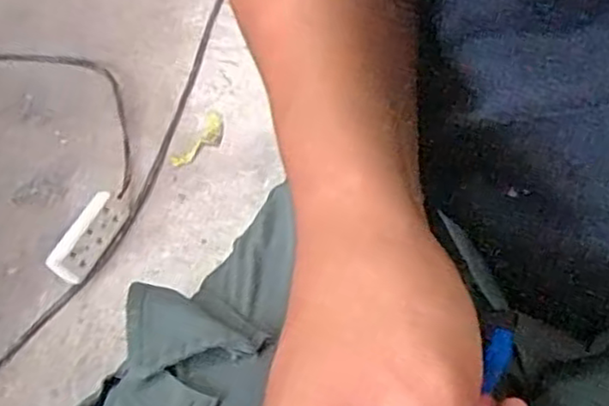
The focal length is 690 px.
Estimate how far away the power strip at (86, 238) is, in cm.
80.5
